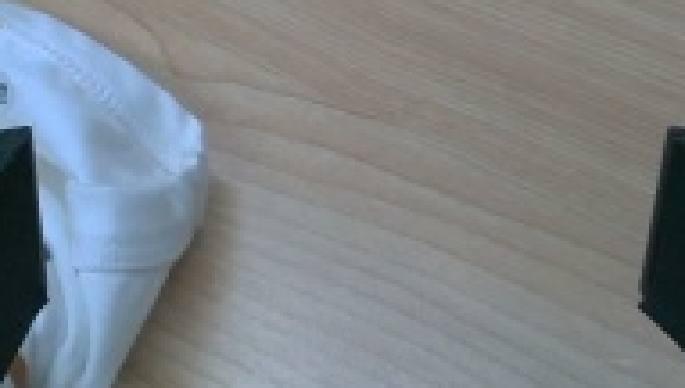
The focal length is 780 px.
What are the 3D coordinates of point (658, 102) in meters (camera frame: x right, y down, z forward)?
(0.082, -0.024, 0.209)

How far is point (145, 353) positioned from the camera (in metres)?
0.182

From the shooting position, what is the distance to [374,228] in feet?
0.640

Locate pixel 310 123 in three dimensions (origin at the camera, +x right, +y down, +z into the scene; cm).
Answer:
(-0.9, -1.9, 21.4)

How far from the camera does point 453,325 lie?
0.181 metres

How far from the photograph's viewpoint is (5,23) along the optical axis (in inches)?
7.15

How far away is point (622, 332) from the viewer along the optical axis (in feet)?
0.582

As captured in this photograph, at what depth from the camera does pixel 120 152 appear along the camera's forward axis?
0.559 feet

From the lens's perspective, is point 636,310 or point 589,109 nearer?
point 636,310

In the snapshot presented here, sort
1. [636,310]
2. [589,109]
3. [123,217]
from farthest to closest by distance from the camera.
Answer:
1. [589,109]
2. [636,310]
3. [123,217]

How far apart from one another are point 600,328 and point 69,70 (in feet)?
0.435

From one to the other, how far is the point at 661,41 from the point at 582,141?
4.2 centimetres

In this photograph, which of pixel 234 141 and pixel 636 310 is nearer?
pixel 636 310

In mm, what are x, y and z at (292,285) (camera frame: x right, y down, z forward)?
(-12, 21, 189)

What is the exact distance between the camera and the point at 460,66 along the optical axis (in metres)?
0.220

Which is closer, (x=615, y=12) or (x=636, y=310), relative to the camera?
(x=636, y=310)

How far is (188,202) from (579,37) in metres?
0.121

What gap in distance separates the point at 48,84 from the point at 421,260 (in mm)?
96

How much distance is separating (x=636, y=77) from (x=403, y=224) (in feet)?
0.252

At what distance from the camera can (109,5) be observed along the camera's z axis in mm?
246

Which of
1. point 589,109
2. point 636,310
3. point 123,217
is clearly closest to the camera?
point 123,217

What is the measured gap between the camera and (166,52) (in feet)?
0.762

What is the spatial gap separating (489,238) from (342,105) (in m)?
0.055
